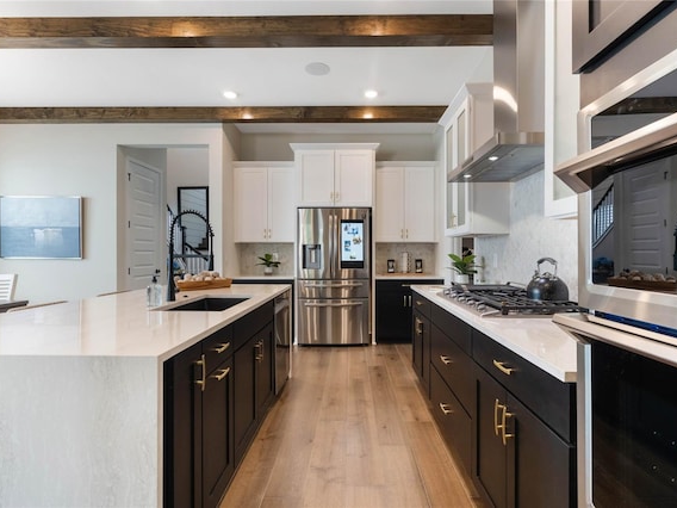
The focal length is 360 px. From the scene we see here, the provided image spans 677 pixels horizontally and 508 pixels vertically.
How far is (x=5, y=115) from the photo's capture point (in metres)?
4.73

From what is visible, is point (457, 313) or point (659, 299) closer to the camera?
point (659, 299)

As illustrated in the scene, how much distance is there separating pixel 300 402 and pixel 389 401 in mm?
712

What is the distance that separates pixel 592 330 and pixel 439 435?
77.0 inches

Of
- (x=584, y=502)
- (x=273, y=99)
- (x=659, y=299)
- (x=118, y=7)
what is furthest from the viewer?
(x=273, y=99)

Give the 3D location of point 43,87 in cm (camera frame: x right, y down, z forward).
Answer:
(-336, -190, 420)

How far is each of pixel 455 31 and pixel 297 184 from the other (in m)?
2.61

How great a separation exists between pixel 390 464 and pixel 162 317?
4.83ft

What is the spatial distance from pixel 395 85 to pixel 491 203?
194cm

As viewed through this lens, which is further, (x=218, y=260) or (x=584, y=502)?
(x=218, y=260)

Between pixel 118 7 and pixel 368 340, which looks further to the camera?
pixel 368 340

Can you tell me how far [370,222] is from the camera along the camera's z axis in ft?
15.5

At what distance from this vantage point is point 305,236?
4679 millimetres

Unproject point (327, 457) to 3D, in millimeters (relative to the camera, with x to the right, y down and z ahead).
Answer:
(-64, 1196, 2112)

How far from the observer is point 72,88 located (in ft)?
13.8

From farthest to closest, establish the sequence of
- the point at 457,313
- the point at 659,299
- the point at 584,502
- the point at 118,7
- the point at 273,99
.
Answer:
the point at 273,99
the point at 118,7
the point at 457,313
the point at 584,502
the point at 659,299

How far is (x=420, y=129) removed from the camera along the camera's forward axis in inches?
205

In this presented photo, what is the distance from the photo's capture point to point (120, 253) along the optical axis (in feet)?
16.3

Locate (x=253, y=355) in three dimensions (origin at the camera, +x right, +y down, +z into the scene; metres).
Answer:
(-0.51, 0.61, 2.17)

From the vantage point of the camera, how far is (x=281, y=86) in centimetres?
404

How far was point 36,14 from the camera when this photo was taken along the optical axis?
2.89m

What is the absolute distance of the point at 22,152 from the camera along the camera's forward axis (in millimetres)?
4858

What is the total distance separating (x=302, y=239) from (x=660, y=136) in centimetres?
427
